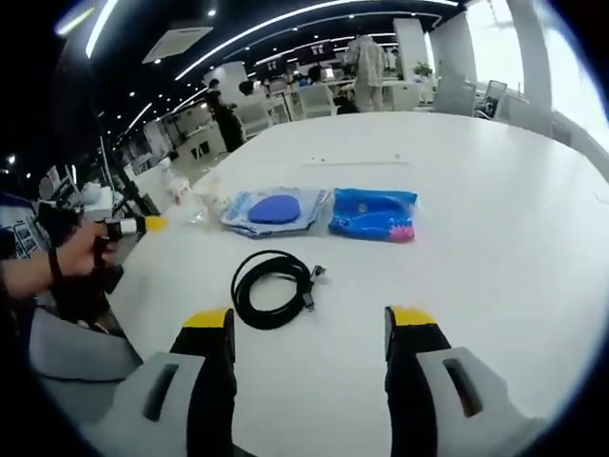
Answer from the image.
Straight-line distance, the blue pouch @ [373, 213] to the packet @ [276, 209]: 18 centimetres.
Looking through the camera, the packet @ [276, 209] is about 37 centimetres away.
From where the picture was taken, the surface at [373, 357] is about 16 centimetres away.
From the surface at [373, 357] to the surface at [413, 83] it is 314 centimetres.
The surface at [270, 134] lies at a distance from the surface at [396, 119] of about 60 centimetres.
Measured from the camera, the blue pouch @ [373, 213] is 29 centimetres away.
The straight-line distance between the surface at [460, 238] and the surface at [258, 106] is 311 centimetres.
